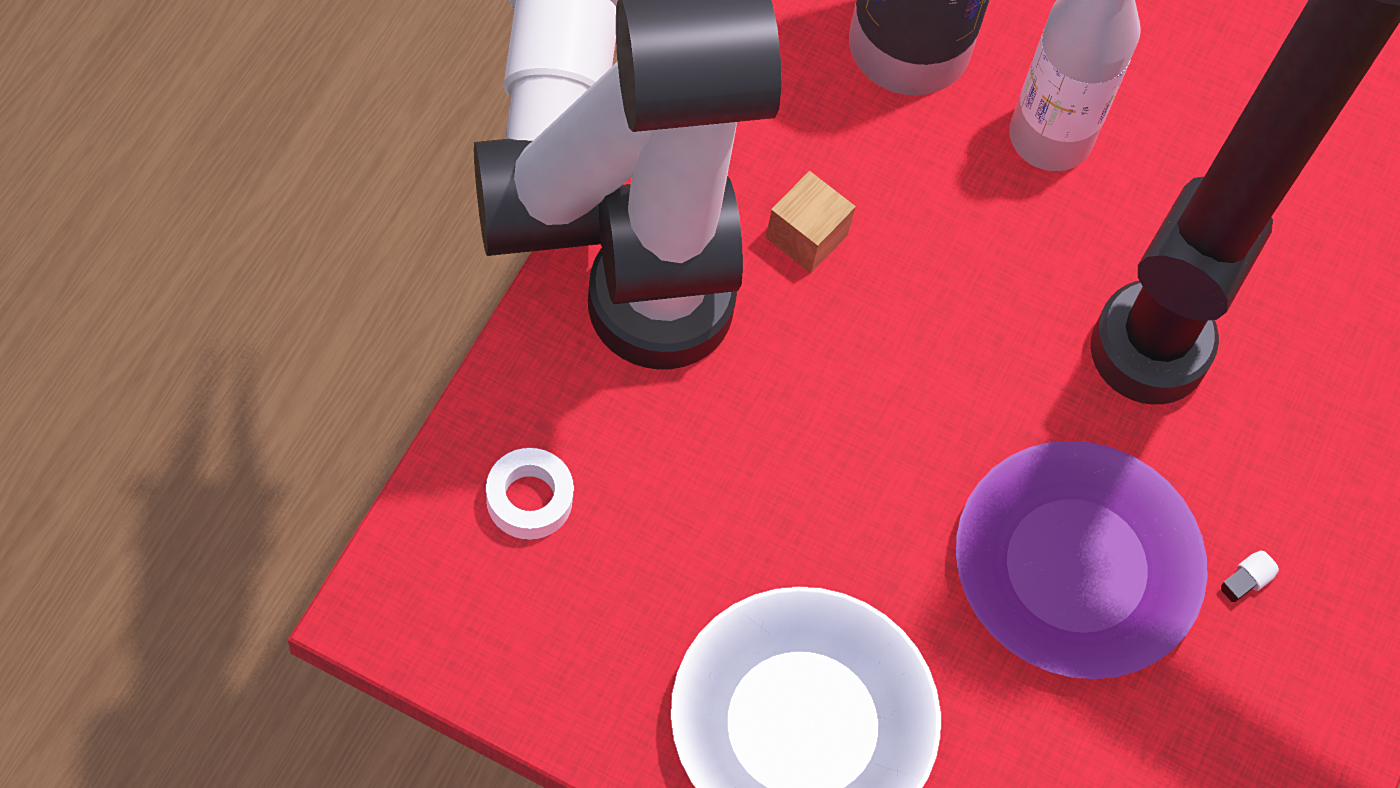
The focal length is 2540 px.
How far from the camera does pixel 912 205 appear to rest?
173.9cm

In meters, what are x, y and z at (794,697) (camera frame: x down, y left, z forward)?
(0.189, -0.059, 1.580)

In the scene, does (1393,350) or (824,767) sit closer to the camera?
(824,767)

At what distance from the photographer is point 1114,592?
162.6 centimetres

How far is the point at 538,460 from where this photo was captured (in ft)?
5.308

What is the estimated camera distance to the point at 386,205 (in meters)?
2.503

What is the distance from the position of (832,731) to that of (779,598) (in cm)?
8.9

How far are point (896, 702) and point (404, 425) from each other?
3.066ft

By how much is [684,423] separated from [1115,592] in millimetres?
298

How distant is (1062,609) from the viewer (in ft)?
5.311

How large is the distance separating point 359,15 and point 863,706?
1249mm

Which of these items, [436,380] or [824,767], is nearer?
[824,767]

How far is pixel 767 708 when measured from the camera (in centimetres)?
157.6

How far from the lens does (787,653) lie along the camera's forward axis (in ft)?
5.223

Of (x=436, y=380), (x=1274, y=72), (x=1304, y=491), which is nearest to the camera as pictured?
(x=1274, y=72)

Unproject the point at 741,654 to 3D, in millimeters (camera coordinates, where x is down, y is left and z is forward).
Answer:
(162, -26, 1584)

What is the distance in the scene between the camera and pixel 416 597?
1.593 m
